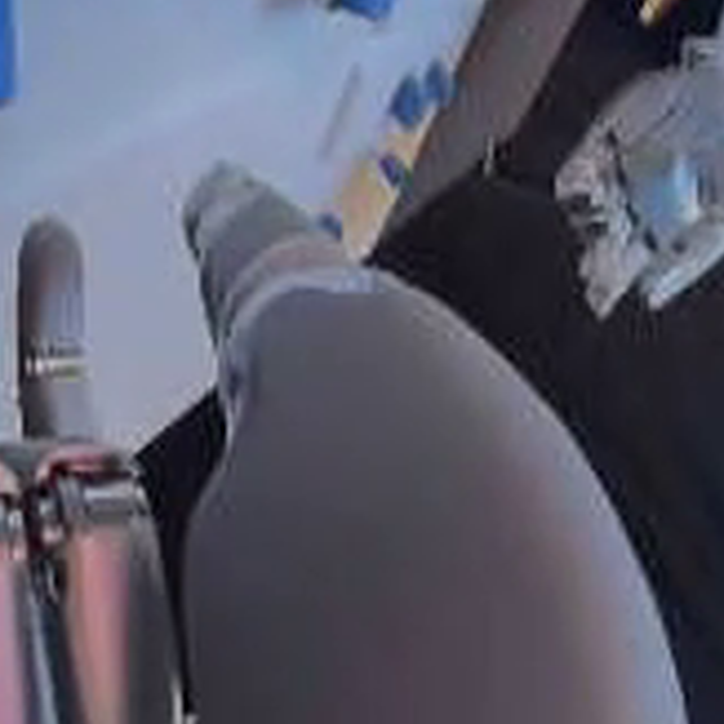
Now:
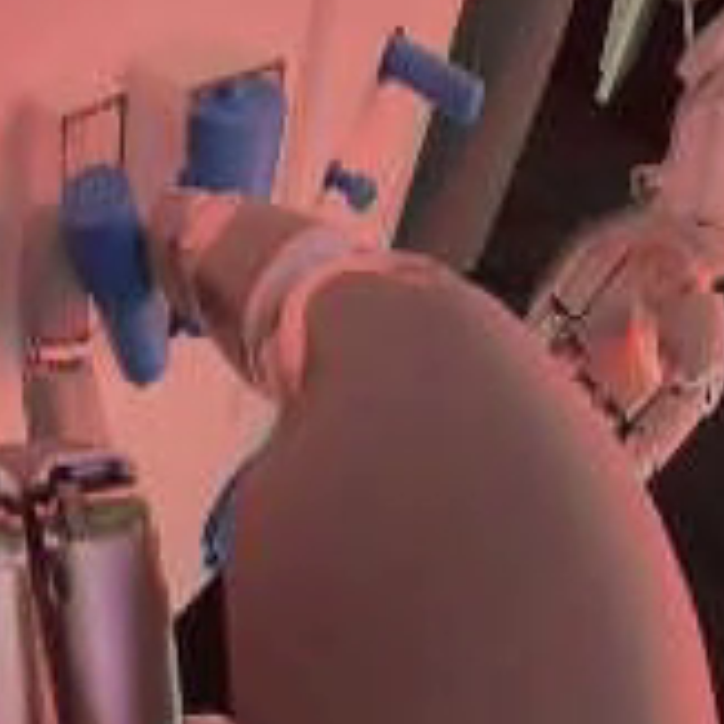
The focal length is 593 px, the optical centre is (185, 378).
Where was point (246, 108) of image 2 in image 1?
out of view
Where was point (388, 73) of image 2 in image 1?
out of view
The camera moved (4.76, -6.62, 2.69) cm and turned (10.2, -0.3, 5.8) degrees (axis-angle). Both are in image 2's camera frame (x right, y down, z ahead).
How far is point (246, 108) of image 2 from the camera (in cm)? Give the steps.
In image 1: out of view, so can't triangulate
Depth by eye ≈ 14.5 cm
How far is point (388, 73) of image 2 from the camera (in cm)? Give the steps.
In image 1: out of view, so can't triangulate
Depth by eye ≈ 23.1 cm
